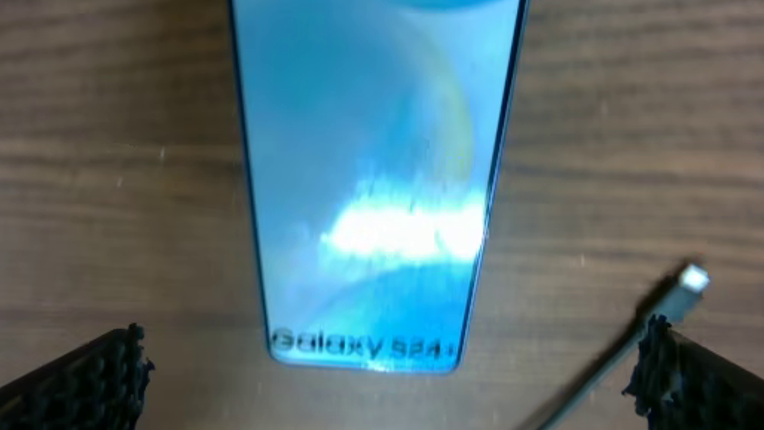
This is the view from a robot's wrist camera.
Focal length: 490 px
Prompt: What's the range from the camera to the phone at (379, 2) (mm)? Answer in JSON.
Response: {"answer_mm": 120}

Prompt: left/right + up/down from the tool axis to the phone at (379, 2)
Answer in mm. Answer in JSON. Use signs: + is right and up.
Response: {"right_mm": 2, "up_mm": 61}

